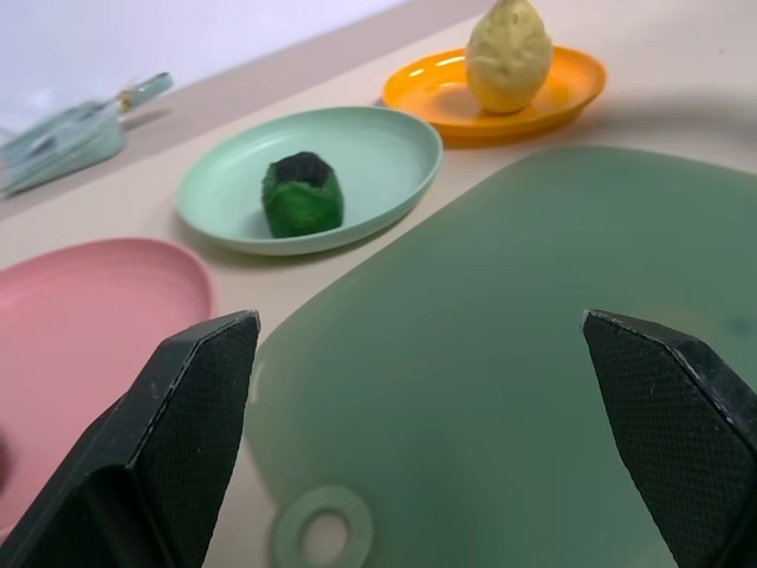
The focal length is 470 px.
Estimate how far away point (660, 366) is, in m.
0.074
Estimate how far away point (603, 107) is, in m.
0.382
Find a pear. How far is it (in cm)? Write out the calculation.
Location: (509, 53)
Edge pixels: (466, 56), (550, 56)
Size in pixels = 550 - 466 = 84 px
Physical size ≈ 6.5 cm
Depth = focal length × physical size / size in pixels = 470 × 6.5 / 84 = 36.4 cm
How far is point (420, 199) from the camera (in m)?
0.320
